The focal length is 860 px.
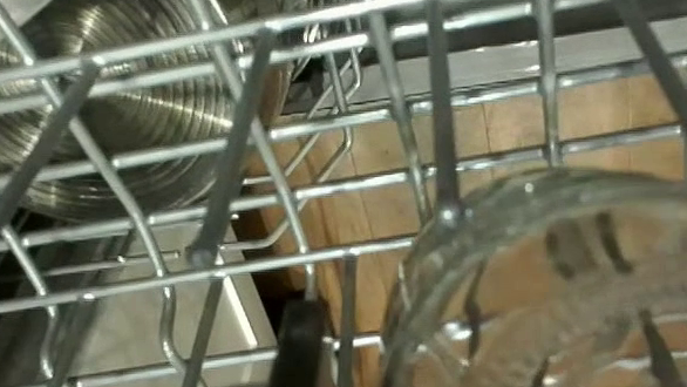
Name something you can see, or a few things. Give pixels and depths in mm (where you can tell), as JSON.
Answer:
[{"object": "clear round glass container", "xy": [646, 222]}, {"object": "round metal pan", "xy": [157, 117]}, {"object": "dishwasher rack", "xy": [400, 4], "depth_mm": 200}]

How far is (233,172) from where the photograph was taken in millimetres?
159

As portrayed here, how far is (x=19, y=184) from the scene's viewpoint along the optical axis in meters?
0.17

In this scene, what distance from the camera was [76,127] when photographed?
240mm

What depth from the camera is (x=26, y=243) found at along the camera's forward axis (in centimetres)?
27.8

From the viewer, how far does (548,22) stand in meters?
0.21

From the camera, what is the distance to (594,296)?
0.12 meters
